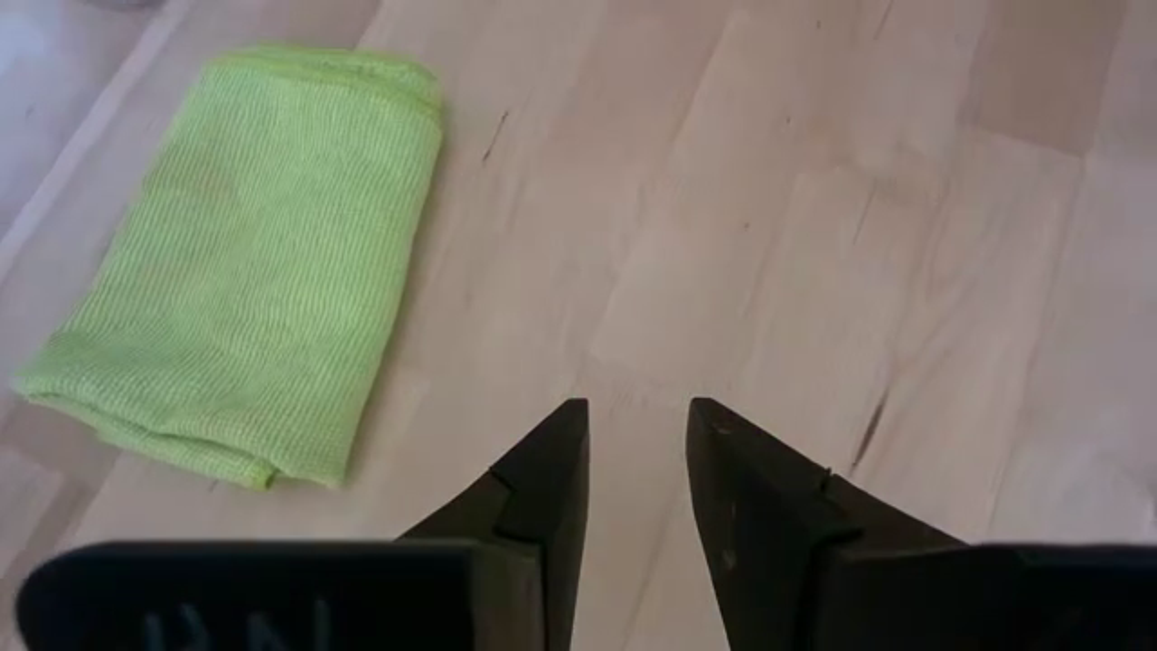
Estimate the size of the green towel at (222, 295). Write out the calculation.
Actual size ≈ 15.4 cm
Edge pixels: (168, 462), (304, 50)
Apparent size = √((304 - 168)² + (462 - 50)²) = 434 px
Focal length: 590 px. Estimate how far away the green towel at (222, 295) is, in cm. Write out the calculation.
Depth = focal length · actual size / apparent size = 590 · 15.4 / 434 = 20.9 cm
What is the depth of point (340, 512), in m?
0.198
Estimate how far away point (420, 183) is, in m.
0.216
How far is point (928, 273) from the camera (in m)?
0.205
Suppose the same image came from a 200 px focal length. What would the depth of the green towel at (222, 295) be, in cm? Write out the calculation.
Depth = focal length · actual size / apparent size = 200 · 15.4 / 434 = 7.1 cm
